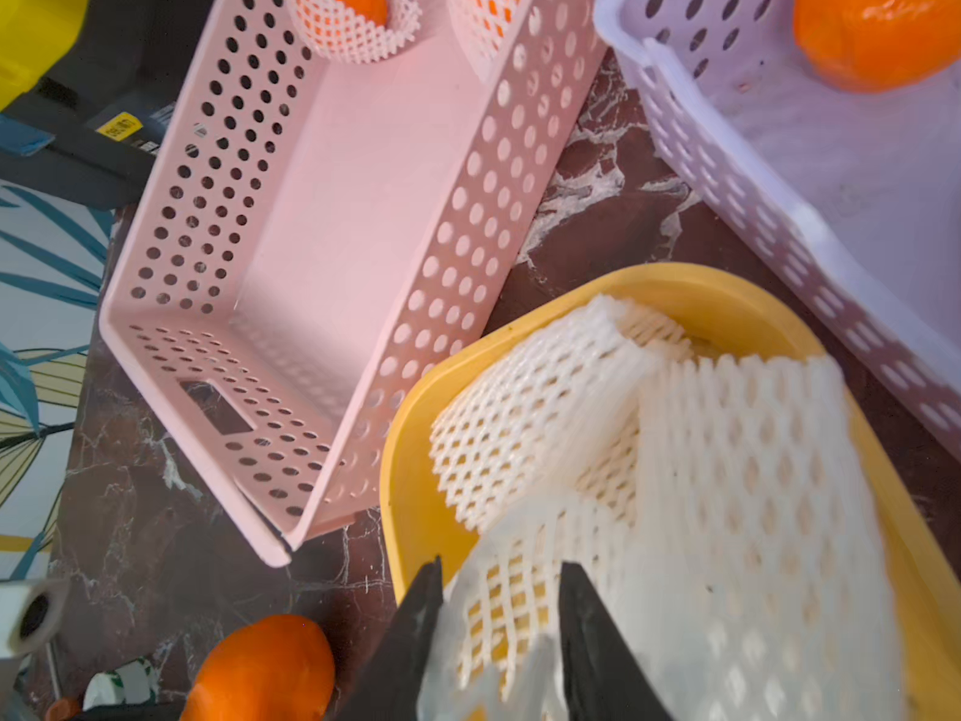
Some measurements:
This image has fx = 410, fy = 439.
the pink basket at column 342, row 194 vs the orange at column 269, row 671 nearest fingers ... The orange
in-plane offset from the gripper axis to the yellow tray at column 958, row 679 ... Right 10.6 cm; down 1.8 cm
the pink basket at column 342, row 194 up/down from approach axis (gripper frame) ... Up 4.6 cm
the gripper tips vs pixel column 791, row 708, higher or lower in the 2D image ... Higher
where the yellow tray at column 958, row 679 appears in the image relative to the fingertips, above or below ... Below
